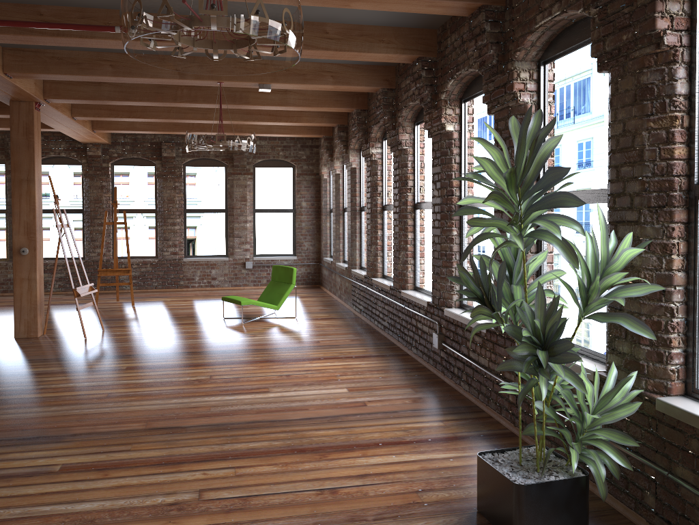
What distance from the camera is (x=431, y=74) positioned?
5879mm

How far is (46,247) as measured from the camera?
1257 centimetres

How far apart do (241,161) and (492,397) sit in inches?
369

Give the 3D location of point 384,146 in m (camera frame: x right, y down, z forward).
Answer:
(0.50, -1.26, 8.65)

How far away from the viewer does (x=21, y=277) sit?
311 inches

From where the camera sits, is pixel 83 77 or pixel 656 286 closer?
pixel 656 286

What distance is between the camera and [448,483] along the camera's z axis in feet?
11.8

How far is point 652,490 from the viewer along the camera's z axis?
301cm

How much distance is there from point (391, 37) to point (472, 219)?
11.6ft

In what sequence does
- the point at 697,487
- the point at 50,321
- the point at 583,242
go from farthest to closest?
the point at 50,321
the point at 583,242
the point at 697,487

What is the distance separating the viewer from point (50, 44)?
539 centimetres

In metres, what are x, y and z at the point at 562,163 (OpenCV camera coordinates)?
(1.46, -0.49, 4.15)

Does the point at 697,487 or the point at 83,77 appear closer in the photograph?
the point at 697,487

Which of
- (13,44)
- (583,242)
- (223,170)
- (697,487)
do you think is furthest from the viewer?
(223,170)

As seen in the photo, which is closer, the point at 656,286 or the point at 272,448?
the point at 656,286

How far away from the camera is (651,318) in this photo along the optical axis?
10.0ft

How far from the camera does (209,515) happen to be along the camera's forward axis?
3207mm

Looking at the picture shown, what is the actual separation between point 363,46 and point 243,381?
11.1 ft

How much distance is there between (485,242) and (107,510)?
354cm

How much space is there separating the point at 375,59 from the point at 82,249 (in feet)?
30.1

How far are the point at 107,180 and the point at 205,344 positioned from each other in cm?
658

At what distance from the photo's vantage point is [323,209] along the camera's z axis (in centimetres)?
1313

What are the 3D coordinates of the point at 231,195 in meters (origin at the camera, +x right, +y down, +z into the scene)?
(-2.58, -0.86, 13.18)
